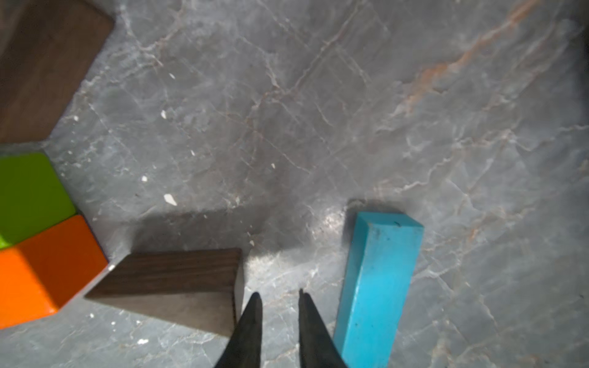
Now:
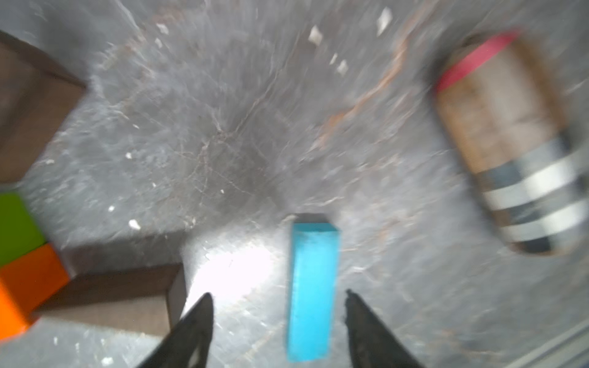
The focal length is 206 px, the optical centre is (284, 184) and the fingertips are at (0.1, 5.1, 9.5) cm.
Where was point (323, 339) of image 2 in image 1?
[384, 353]
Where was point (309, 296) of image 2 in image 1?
[374, 303]
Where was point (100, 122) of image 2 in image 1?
[130, 69]
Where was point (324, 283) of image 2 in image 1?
[394, 290]
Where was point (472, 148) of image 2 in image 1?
out of view
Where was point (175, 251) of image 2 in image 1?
[214, 234]
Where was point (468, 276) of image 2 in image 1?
[580, 296]
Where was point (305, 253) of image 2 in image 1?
[374, 251]
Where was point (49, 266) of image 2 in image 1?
[81, 240]
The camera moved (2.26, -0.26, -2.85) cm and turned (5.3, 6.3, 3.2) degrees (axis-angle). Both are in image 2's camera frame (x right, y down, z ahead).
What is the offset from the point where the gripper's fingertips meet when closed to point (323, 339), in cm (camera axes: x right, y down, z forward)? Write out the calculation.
Same point in image 1: (384, 353)
Lens distortion: small
With the camera's turn undone = (384, 353) rotated by (-5.3, -6.3, -3.2) degrees = (374, 372)
Disparity in x = 374 - 323 = 51 px
Pixels from centre = 374 - 284 = 90 px
Depth = (focal length · move right - pixels from centre · move ahead) / disparity = (206 · 2.26 - 90 · (-2.85)) / 51 = (465.56 - (-256.5)) / 51 = 722.06 / 51 = 14.2 cm
Right of the camera ≈ 2.8 cm
Down from the camera ≈ 10.0 cm
Offset = (right, down, depth) - fingertips = (2.8, 10.0, 14.2) - (0.1, 5.1, 9.5) = (2.7, 4.9, 4.7) cm
Would the fingertips close on that exact spot? no
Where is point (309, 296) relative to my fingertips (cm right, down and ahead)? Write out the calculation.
Same point in image 1: (374, 303)
Lens distortion: small
With the camera's turn undone = (374, 303) rotated by (-5.3, -6.3, -3.2) degrees = (359, 319)
Disparity in x = 359 - 309 = 50 px
Pixels from centre = 359 - 284 = 75 px
Depth = (focal length · move right - pixels from centre · move ahead) / disparity = (206 · 2.26 - 75 · (-2.85)) / 50 = (465.56 - (-213.75)) / 50 = 679.31 / 50 = 13.6 cm
Right of the camera ≈ 1.7 cm
Down from the camera ≈ 6.9 cm
Offset = (right, down, depth) - fingertips = (1.7, 6.9, 13.6) - (0.1, 5.1, 9.5) = (1.6, 1.8, 4.1) cm
Would the fingertips close on that exact spot? no
